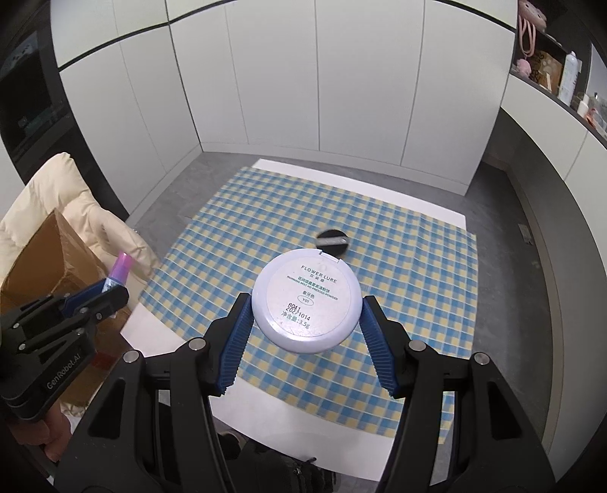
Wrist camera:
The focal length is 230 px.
Give me the depth of the white powder compact. Give it in metres.
Answer:
approx. 0.112 meters
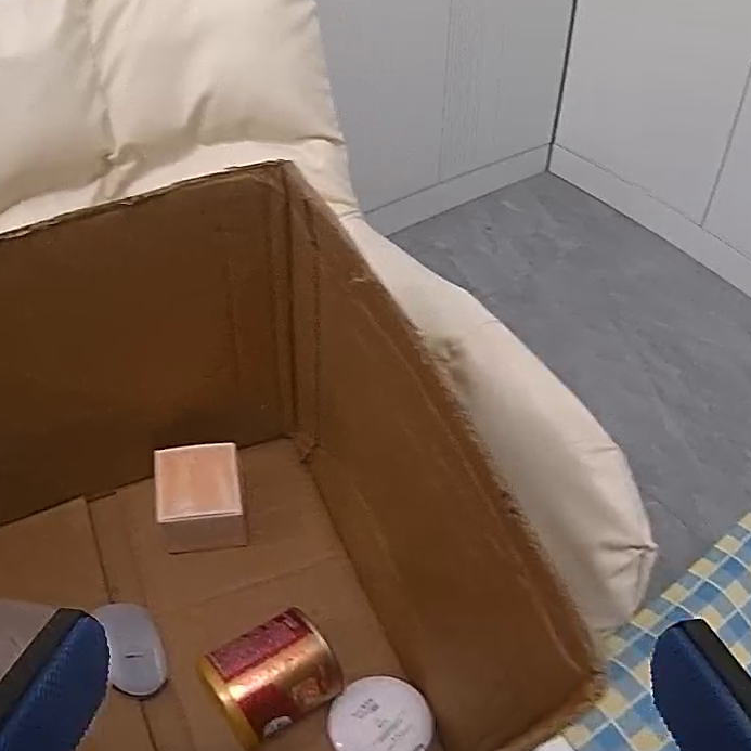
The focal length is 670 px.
Give me the depth of the small pale wooden cube at (201,512). Give it in metres.
Answer:
approx. 0.374 meters
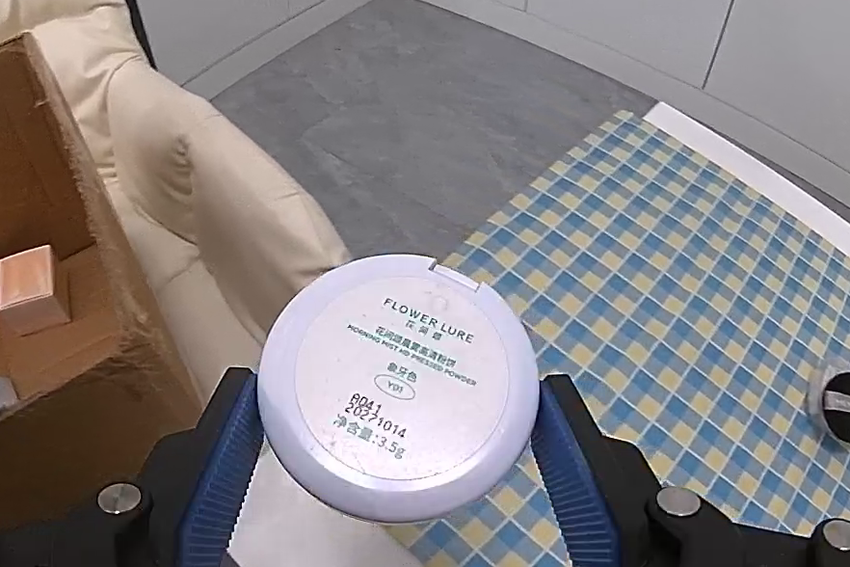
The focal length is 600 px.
Give me the depth of the white powder compact at (397,373). Give it in metres.
Answer:
approx. 0.112 meters
